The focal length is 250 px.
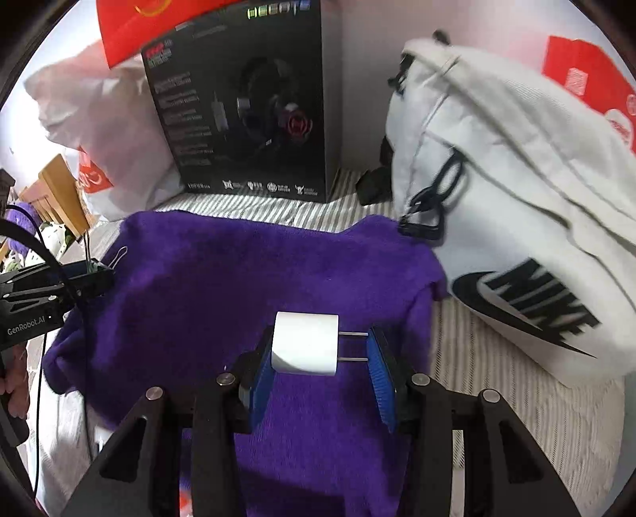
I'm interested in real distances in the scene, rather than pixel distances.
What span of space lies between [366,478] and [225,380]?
119 mm

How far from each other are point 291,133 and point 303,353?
0.20 meters

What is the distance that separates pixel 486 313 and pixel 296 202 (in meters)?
0.23

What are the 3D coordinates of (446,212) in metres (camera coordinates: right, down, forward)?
(0.080, -0.038, 0.141)

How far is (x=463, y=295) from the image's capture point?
16.9 centimetres

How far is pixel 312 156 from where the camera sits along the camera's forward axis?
0.23m

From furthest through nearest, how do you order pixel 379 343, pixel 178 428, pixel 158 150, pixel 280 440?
1. pixel 158 150
2. pixel 280 440
3. pixel 379 343
4. pixel 178 428

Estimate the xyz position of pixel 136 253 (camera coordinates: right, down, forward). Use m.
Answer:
(-0.220, -0.020, 0.225)

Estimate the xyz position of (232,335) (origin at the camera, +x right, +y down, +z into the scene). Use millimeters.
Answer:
(-72, 51, 179)

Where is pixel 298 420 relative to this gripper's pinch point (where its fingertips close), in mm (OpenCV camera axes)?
(-18, 64, 12)

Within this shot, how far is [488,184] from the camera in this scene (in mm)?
117

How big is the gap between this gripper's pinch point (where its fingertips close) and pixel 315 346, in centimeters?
3.0

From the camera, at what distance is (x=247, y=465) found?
0.394 feet

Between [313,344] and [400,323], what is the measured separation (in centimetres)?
9.2

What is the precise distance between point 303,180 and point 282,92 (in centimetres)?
10.3

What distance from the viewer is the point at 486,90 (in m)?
0.09

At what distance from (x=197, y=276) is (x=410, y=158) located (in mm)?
210

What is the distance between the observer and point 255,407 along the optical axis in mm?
67

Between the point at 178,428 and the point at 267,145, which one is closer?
the point at 178,428

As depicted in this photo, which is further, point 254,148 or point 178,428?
point 254,148

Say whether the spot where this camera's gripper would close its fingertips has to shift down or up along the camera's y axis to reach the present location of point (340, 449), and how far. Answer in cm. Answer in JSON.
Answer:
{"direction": "down", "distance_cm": 8.0}

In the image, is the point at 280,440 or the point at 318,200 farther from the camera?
the point at 318,200

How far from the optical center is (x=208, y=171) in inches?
10.60

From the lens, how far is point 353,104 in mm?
249

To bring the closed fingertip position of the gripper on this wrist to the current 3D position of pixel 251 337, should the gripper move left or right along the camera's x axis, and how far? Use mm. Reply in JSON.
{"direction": "left", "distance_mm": 57}

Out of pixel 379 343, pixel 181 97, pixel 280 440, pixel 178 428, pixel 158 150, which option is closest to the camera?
pixel 178 428

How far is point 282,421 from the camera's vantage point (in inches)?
5.53
